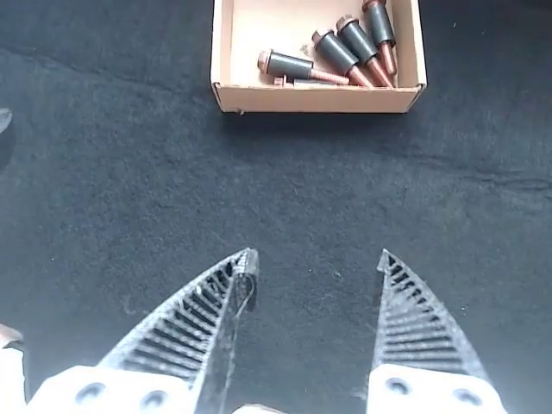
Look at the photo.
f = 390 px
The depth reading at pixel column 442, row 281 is 29.1 cm.
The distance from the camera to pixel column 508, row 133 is 32.5 cm.
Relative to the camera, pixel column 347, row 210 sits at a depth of 31.1 cm.
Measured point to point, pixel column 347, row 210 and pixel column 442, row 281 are 8.7 cm apart.
